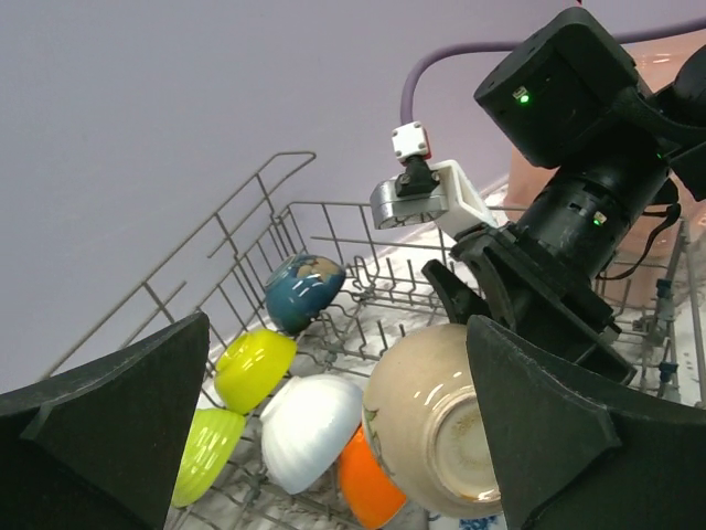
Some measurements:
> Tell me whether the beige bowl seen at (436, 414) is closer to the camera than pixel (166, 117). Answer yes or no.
Yes.
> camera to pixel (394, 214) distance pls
Approximately 25 centimetres.
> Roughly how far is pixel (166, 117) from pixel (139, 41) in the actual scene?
About 8 centimetres, straight-line.
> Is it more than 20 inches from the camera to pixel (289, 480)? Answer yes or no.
No.
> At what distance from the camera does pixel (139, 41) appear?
48 centimetres from the camera.
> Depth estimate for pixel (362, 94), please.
64 centimetres or so.
